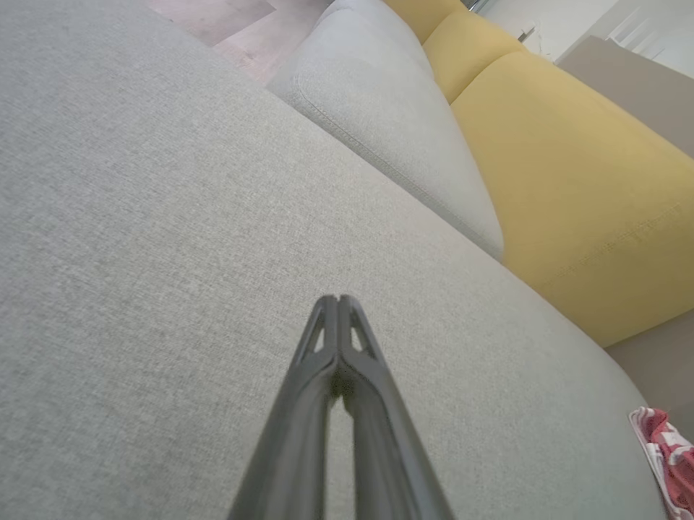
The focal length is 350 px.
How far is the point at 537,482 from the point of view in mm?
257

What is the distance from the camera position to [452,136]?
0.920 metres

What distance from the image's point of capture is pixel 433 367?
0.255 metres

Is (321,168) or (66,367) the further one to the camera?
(321,168)

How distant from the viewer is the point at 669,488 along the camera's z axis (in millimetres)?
385

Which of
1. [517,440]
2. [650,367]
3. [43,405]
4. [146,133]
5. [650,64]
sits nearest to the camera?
[43,405]

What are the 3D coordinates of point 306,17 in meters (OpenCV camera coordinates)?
(-0.266, -1.602, 2.352)

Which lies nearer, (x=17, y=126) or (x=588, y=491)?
(x=17, y=126)

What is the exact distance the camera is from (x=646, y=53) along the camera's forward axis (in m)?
1.557

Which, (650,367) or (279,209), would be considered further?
(650,367)

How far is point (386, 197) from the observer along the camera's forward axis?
0.396m

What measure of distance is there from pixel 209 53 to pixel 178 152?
0.210m

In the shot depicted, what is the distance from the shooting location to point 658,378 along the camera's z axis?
0.717 m

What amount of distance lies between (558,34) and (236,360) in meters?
2.224

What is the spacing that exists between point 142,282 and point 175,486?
3.56 inches

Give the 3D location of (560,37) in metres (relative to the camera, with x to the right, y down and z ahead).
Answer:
(1.012, -1.055, 1.698)

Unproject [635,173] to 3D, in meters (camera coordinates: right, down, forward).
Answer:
(0.539, -0.162, 0.664)

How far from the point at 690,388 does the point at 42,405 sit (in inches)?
38.49

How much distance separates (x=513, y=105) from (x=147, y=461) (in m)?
1.289

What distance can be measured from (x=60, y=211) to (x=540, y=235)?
81.1 cm

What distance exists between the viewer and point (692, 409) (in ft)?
2.167

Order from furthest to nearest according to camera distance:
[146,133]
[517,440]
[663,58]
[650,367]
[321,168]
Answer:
1. [663,58]
2. [650,367]
3. [321,168]
4. [517,440]
5. [146,133]

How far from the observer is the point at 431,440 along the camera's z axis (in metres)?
0.217
